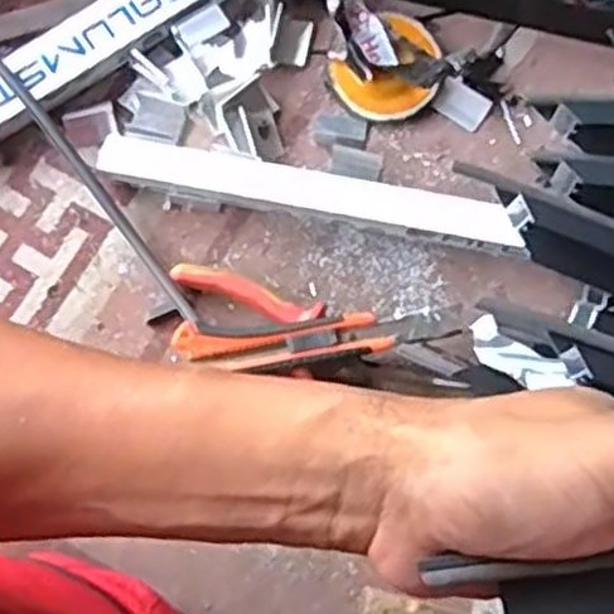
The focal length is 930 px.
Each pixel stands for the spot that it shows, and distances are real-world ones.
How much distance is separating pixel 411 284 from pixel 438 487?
0.377 meters

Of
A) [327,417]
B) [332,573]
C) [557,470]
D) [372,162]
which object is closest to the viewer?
[557,470]

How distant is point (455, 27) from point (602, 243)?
8.07 inches

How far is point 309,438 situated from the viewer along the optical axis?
11.04 inches

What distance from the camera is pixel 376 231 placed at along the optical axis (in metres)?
0.634

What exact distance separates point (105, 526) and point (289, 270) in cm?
34.3

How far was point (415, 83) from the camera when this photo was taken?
0.644 m

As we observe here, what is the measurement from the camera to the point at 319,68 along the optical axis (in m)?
0.665

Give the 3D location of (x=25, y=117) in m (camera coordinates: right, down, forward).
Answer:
(-0.194, -0.131, 0.637)

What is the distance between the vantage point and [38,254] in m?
0.629

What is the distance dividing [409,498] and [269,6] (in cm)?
46.8

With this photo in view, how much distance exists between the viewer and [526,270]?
0.632m

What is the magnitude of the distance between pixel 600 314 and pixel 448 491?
0.365 m

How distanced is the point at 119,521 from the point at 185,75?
0.424 meters

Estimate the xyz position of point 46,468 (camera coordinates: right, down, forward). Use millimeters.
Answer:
(-85, 53, 303)

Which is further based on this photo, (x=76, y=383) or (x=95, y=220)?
(x=95, y=220)

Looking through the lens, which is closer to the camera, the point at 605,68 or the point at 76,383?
the point at 76,383

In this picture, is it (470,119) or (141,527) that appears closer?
(141,527)

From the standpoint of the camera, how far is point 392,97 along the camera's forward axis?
25.65 inches

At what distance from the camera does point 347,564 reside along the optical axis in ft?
1.946

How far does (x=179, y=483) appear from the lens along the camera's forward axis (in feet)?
0.967

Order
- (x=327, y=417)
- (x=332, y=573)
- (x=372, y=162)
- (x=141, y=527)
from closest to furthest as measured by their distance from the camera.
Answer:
(x=327, y=417) → (x=141, y=527) → (x=332, y=573) → (x=372, y=162)

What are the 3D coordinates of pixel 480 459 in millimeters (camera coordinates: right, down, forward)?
(48, 42, 257)
